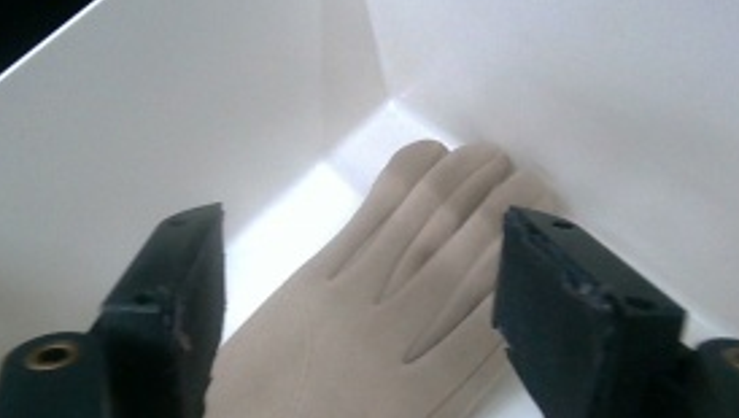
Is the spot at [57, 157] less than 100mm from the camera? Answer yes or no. no
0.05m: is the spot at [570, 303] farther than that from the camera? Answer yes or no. yes
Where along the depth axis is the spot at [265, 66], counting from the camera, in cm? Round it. 24cm
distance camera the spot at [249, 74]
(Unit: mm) 236mm
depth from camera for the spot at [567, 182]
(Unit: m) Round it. 0.24m
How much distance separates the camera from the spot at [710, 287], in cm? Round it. 21cm
